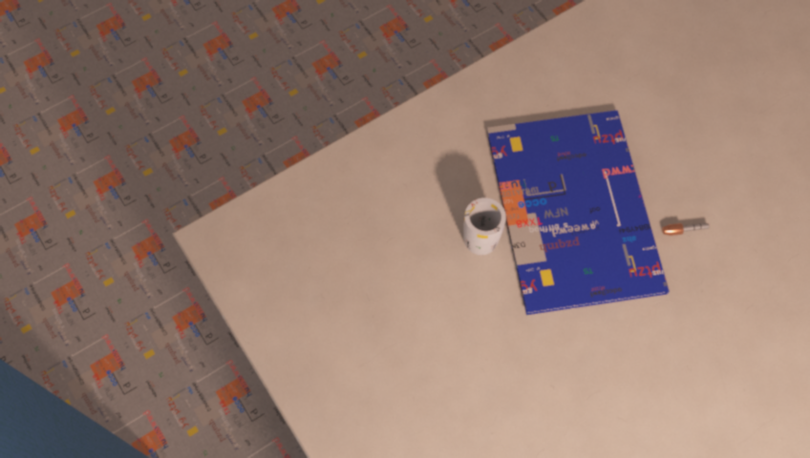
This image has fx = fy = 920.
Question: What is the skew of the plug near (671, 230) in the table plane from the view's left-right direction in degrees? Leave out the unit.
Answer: 7

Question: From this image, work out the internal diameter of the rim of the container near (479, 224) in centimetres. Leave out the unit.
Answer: 3.3

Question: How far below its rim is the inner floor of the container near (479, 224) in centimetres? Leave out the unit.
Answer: 5.9

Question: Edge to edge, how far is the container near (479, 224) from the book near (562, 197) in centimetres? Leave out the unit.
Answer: 1.2

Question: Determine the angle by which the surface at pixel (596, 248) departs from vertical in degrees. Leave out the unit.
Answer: 90

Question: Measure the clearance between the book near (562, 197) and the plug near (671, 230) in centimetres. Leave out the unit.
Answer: 1.3

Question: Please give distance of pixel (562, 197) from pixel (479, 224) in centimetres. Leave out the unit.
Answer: 9.7

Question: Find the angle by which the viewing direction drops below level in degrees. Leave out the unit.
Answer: 67

